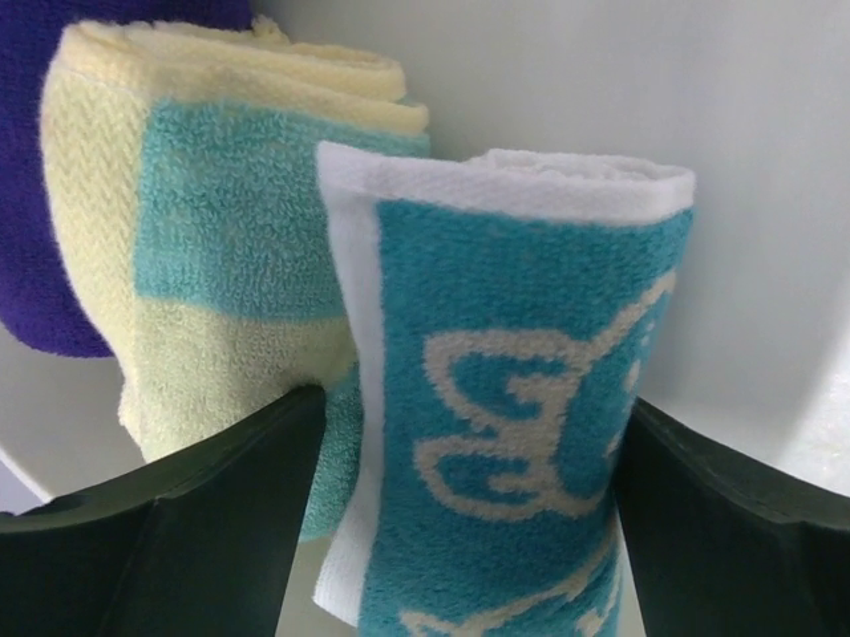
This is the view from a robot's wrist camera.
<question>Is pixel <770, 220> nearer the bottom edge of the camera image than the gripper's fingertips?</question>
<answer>no</answer>
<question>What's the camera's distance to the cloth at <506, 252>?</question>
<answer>8.7 centimeters</answer>
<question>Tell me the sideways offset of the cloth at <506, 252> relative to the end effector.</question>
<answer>right: 0.8 centimeters</answer>
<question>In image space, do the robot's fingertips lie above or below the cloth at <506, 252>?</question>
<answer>below</answer>
